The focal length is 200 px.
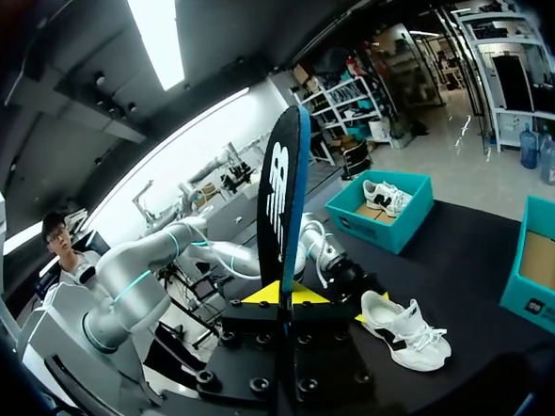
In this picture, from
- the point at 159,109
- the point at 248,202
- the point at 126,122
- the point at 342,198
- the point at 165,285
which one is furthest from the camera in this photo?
the point at 159,109

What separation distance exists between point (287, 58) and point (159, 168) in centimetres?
409.5

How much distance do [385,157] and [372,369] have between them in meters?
3.295

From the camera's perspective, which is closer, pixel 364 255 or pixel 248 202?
pixel 364 255

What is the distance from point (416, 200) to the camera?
0.558 m

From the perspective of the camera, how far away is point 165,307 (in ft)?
1.122

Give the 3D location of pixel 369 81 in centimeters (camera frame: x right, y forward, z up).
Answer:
(151.0, 256.0, 213.7)

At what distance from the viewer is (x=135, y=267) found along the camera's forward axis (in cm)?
33.3

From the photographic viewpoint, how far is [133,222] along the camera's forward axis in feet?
12.989

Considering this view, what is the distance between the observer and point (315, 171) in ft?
5.791

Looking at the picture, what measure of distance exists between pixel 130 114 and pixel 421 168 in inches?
207.37

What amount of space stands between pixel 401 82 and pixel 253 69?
4095 mm

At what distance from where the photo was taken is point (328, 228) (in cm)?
95.7

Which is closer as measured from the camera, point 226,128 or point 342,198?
point 342,198

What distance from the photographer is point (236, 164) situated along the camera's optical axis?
169.5cm

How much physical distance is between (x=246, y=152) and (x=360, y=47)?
312.7 centimetres

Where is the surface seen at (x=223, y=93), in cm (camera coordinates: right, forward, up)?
(-135.8, 415.8, 280.4)

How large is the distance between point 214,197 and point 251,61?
367.7 cm

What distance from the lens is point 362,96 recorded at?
2.842 m

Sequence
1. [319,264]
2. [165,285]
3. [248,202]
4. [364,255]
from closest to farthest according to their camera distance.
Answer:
[319,264] → [364,255] → [165,285] → [248,202]

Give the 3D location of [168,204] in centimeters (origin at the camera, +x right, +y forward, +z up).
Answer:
(-258.5, 419.9, 8.1)

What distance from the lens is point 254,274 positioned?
2.112 feet
